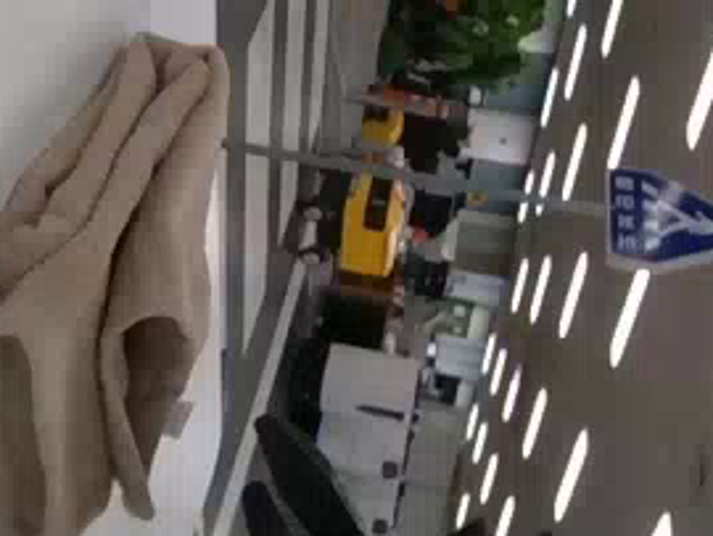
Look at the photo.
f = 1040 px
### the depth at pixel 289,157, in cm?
374.4 centimetres.

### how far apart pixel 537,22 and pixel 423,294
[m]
2.899 metres.

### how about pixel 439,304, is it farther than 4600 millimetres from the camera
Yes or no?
Yes.

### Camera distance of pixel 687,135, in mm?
7694 millimetres.

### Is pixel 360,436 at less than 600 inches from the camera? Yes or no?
Yes.

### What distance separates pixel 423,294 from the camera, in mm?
10218 millimetres.

